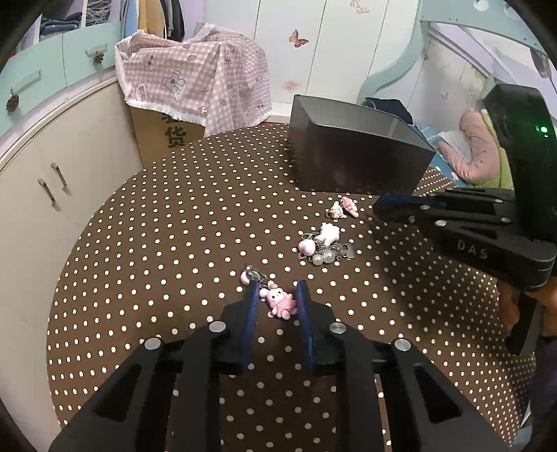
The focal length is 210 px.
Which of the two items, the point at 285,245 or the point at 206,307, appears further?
the point at 285,245

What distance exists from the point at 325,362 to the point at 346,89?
5.322 ft

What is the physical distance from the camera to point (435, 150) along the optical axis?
0.553ft

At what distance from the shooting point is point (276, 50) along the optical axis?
3.317 feet

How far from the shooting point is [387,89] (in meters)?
1.15

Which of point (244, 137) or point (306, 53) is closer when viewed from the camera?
point (244, 137)

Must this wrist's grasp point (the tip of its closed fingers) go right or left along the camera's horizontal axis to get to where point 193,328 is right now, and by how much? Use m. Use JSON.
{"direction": "left", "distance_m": 0.050}

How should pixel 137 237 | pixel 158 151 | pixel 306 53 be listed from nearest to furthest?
pixel 137 237
pixel 158 151
pixel 306 53

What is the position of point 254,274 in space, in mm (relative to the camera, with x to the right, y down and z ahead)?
(-16, 27, 136)

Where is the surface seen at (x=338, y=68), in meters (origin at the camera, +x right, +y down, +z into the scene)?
(0.398, -1.106, 1.095)

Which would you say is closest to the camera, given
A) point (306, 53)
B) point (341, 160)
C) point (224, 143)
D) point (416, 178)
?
point (341, 160)

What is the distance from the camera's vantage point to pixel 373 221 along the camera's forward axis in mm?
185

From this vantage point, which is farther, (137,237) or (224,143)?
(224,143)

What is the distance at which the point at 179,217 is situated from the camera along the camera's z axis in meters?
0.16

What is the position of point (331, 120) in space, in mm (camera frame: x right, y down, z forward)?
(63, -136, 231)

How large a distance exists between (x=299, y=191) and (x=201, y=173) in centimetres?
10.0

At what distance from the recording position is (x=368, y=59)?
101.1cm

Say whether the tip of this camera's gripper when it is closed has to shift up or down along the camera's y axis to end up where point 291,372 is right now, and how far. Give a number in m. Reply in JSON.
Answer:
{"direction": "down", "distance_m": 0.043}

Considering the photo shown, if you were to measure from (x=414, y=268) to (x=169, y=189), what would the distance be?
0.763 ft

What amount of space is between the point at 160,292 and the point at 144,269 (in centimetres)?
2.3

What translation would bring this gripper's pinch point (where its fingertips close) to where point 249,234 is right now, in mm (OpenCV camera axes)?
(-22, -33, 30)

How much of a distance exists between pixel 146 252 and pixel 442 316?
0.24 m

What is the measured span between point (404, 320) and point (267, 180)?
0.17m

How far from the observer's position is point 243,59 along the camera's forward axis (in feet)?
2.31

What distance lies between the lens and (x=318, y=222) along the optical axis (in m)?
0.18

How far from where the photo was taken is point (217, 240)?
154mm

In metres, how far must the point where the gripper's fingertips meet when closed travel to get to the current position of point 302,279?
0.02
